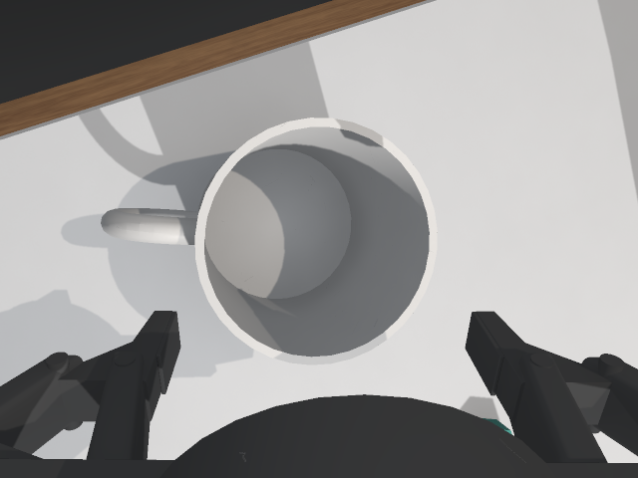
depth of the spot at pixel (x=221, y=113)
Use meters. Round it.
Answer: 0.24
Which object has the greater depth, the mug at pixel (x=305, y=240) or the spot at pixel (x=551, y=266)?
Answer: spot at pixel (x=551, y=266)
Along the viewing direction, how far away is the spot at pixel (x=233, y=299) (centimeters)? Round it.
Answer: 20
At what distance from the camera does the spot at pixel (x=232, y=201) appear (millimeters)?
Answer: 241
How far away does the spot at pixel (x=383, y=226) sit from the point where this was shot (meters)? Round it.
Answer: 0.21
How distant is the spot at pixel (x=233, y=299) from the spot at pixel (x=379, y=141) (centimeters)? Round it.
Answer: 9
